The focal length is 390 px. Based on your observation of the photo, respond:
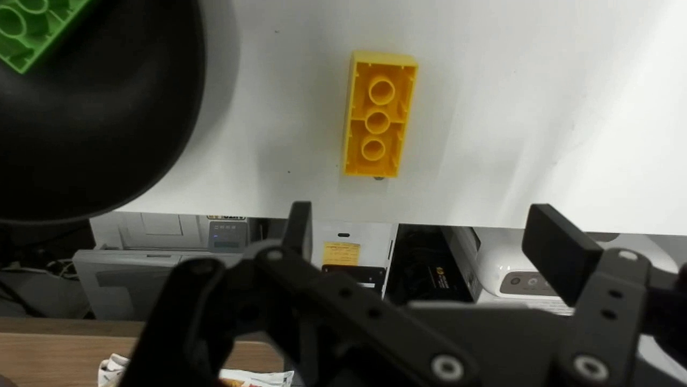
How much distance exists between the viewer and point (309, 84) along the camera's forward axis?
217 millimetres

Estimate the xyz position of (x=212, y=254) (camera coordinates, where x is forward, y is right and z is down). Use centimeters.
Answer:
(92.4, -31.1, 13.7)

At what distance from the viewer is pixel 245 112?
22.4 cm

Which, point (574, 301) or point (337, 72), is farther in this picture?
point (337, 72)

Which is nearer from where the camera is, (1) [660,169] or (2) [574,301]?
(2) [574,301]

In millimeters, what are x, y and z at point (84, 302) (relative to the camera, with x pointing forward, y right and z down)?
(1129, -746, 305)

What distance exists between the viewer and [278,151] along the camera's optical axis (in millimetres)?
236

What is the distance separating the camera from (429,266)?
1011mm

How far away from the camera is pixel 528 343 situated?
84 millimetres

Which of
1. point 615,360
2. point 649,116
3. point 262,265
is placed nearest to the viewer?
point 615,360

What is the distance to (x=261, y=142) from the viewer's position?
23.3 cm

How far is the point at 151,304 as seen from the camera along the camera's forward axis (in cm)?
91.0

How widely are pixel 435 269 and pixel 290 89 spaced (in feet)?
2.834

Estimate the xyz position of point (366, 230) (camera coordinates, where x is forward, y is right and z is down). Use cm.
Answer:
(75.7, 4.2, 6.6)

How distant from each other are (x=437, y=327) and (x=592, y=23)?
0.202 meters

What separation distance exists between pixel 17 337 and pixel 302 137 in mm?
378

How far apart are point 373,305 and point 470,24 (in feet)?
0.569

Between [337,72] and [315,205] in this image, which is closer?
[337,72]

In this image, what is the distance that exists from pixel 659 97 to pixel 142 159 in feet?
0.925

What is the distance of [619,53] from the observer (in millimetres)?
214

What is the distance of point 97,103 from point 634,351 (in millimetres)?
236

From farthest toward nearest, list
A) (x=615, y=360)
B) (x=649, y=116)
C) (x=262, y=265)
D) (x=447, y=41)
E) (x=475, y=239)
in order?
(x=475, y=239), (x=649, y=116), (x=447, y=41), (x=262, y=265), (x=615, y=360)

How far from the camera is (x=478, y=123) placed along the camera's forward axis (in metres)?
0.232
